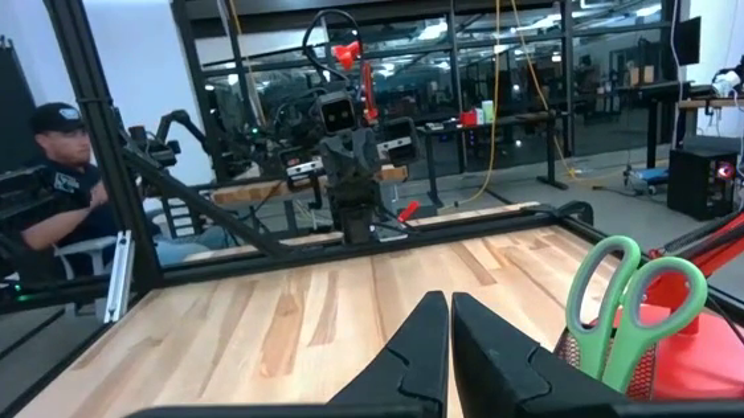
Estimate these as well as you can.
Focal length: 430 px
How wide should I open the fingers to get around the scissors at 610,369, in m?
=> Approximately 0.076 metres
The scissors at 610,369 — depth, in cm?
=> Approximately 24.8 centimetres
